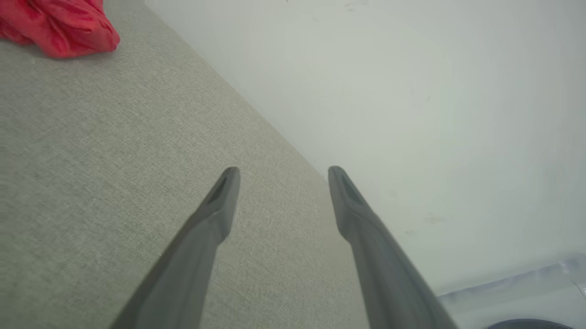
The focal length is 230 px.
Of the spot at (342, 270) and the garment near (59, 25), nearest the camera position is the garment near (59, 25).
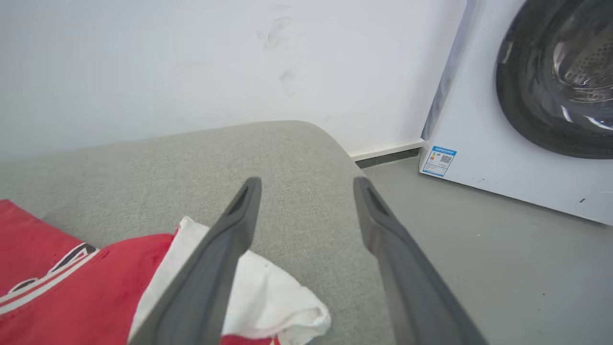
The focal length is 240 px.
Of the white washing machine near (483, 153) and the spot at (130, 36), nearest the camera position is the spot at (130, 36).
